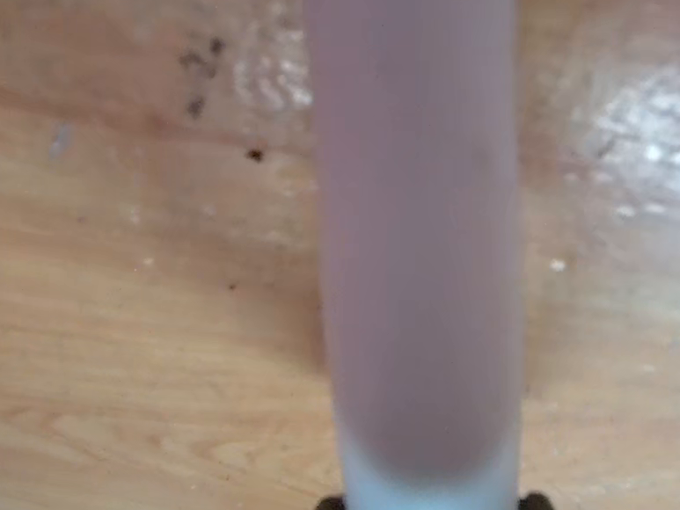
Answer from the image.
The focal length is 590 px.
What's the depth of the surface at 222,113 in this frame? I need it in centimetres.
The camera sees the surface at 222,113 at a depth of 7.2cm.
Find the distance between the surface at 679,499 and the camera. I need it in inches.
The depth of the surface at 679,499 is 4.7in.
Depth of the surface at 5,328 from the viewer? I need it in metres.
Relative to the camera, the surface at 5,328 sits at a depth of 0.116m.
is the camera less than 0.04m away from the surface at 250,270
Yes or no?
No
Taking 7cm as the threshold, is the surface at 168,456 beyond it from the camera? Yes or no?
Yes
